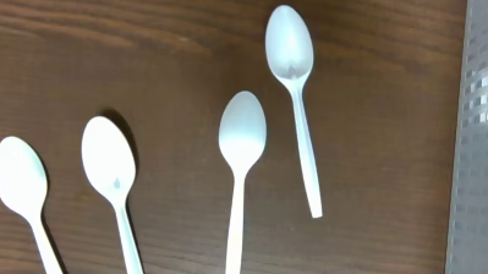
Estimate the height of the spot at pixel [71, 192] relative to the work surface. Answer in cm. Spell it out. zero centimetres
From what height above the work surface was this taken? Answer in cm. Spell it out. thirty-two centimetres
